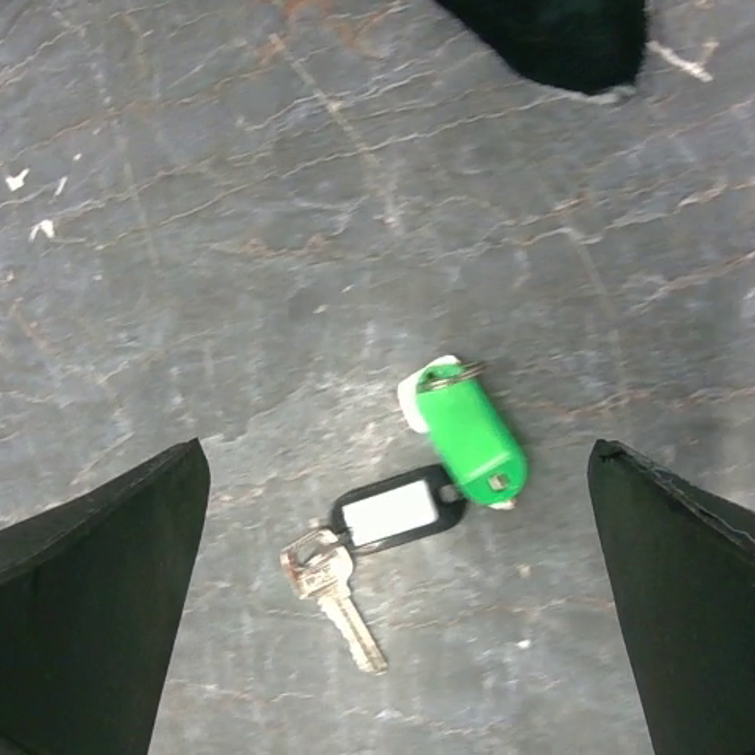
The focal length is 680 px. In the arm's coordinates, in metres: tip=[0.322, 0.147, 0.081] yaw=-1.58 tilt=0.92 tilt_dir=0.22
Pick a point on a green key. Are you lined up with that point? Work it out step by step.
Green key: pixel (474, 441)
Going straight down, the gripper lands at: (461, 433)
Gap right in the image ≈ 0.004 m
Gap up in the image ≈ -0.002 m
Image right, in the arm's axes = (cos(yaw), sin(yaw)) = (cos(-1.58), sin(-1.58)) = (-0.009, -1.000)
Image up, in the arm's axes = (-sin(yaw), cos(yaw)) = (1.000, -0.009)
Move = gap right · image right + gap up · image up = 0.004 · (-0.009, -1.000) + (-0.002) · (1.000, -0.009) = (-0.002, -0.004) m
New position = tip + move = (0.322, 0.147) + (-0.002, -0.004) = (0.320, 0.143) m
Length of the move = √((-0.002)² + (-0.004)²) = 0.004 m
Lined up (within 0.02 m)? 0.004 < 0.02, so yes
